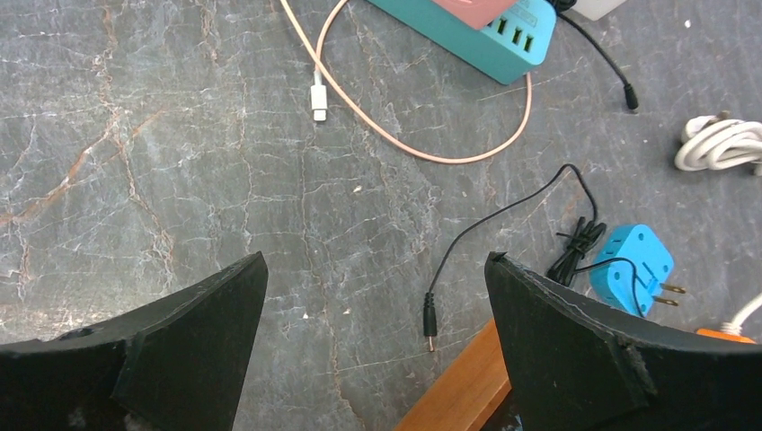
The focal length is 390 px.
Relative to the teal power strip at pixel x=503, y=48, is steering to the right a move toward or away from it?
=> Toward.
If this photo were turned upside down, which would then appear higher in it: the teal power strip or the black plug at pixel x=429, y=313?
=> The black plug.
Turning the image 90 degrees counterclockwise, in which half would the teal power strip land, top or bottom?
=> Top.
